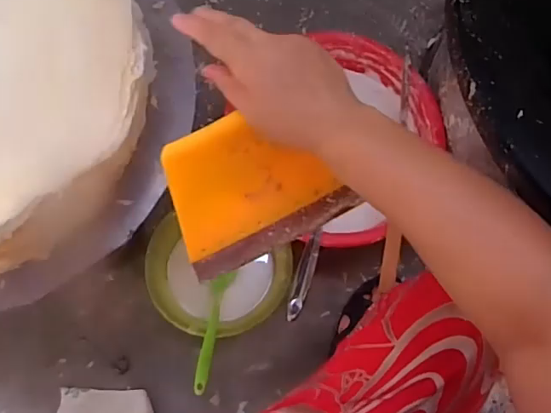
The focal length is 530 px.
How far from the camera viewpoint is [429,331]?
445mm

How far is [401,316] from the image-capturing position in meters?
0.476

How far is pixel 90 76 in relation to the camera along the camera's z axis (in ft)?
1.659

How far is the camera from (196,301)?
87.8cm

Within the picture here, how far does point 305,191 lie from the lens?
44.1 cm

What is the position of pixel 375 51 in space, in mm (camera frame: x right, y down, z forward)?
(193, -268, 919)

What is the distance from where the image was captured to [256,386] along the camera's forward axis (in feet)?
2.721

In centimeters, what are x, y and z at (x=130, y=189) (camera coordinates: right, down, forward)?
(-16.9, -2.0, 59.8)

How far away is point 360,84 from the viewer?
98.1 centimetres

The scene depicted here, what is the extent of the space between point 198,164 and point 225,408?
532 millimetres

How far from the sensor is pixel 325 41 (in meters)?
0.921

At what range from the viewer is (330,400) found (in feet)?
1.567

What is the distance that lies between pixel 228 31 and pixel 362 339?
309 millimetres

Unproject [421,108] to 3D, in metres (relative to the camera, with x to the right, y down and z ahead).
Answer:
(0.264, -0.158, 0.893)
